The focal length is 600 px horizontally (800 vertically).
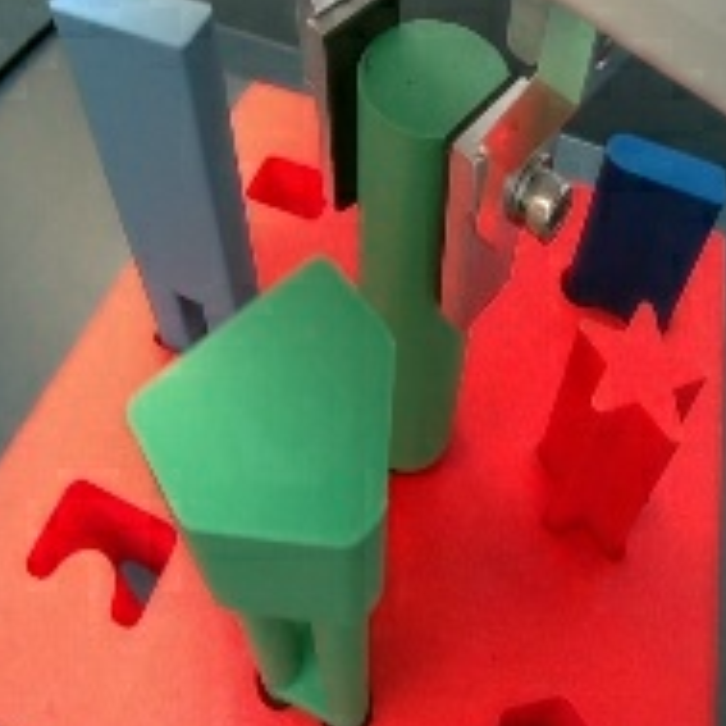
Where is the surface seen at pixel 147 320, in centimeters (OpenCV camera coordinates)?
(-8.2, -1.2, 23.3)

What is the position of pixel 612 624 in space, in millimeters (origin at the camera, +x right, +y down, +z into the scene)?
(75, 59, 178)

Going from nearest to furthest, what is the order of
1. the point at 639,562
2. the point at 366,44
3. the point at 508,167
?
1. the point at 508,167
2. the point at 366,44
3. the point at 639,562

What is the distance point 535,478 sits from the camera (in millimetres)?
201

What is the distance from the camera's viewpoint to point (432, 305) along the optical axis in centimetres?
15.3

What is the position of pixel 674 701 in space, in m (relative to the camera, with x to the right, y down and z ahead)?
(0.089, 0.072, 0.168)

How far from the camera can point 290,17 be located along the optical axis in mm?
395

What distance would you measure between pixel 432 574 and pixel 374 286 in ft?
0.243

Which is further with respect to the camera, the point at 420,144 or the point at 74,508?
the point at 74,508

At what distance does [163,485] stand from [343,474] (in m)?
0.026

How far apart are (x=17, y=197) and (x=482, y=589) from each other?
30.3cm

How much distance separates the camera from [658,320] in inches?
8.81

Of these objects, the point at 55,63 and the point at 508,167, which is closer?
the point at 508,167

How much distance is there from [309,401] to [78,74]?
0.113 meters

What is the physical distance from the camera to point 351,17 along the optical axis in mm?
134

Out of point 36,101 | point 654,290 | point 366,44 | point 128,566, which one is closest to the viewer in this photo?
point 366,44

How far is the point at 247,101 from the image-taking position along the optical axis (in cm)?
29.5

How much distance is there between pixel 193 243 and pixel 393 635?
10.7 cm

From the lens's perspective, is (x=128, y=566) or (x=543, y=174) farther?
(x=128, y=566)

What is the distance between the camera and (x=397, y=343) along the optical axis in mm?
162

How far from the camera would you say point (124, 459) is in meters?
0.206

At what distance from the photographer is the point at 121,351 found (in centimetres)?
22.7

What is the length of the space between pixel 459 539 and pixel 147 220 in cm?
12.3
